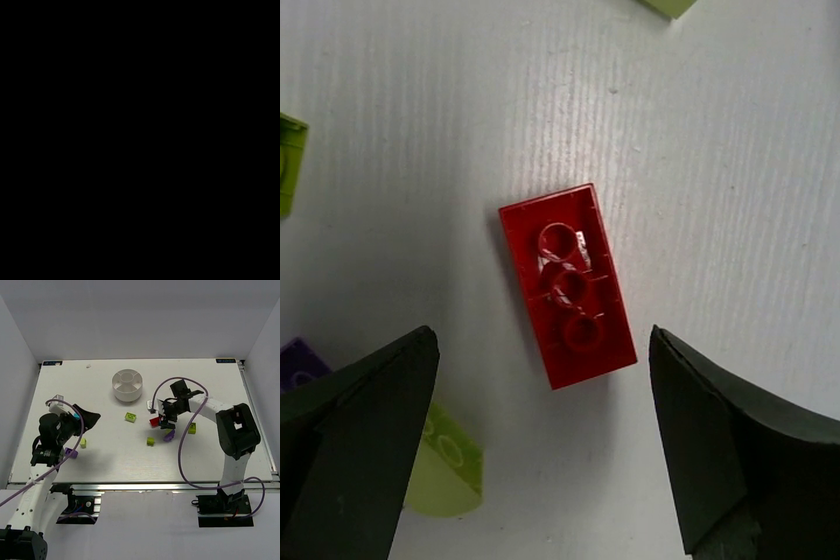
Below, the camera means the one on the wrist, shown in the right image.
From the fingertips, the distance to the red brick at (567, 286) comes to 1.9cm.
